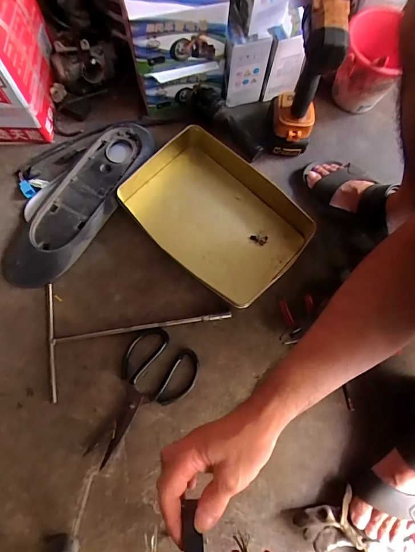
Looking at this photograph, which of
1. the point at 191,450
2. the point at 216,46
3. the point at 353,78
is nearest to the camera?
the point at 191,450

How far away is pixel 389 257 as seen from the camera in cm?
32.9

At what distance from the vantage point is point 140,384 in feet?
1.783

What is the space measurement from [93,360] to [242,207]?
15.11 inches

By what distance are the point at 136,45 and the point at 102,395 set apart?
56.0cm

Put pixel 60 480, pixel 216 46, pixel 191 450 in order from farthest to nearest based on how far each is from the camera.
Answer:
pixel 216 46
pixel 60 480
pixel 191 450

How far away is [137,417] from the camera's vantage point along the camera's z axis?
53.5cm

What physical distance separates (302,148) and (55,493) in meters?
0.731

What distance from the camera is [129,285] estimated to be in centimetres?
59.2

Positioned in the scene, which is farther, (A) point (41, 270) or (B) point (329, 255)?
(B) point (329, 255)

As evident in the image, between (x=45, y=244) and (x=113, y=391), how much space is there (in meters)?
0.274

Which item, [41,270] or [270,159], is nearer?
[41,270]

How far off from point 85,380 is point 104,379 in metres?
0.030

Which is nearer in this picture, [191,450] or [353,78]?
[191,450]

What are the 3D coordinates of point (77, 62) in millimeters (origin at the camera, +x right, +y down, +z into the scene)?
(-245, -403, 634)

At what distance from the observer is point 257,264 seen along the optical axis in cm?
61.8

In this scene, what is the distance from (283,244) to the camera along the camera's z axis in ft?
2.058

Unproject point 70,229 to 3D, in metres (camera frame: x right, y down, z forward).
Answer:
(-0.238, -0.081, 0.589)

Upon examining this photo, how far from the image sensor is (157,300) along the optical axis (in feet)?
1.917

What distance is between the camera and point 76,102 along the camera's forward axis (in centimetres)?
67.8

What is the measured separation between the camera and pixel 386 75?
62.0 cm

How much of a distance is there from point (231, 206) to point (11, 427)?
0.523 meters

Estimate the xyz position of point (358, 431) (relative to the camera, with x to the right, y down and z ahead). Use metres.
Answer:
(0.245, 0.253, 0.548)
